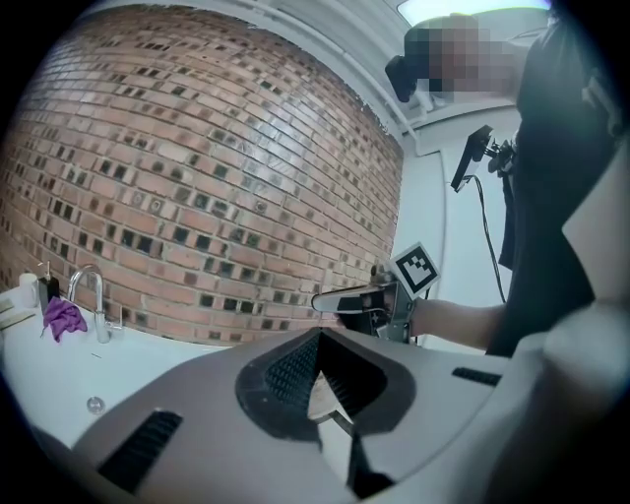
Which lies at a shorter distance from the camera: point column 316, row 255 or point column 226, row 304?
Answer:
Point column 226, row 304.
Compute the depth of point column 257, row 318 in camera coordinates.
Answer:
20.4 in.
please estimate depth for point column 221, row 189
Answer:
16.5 in.
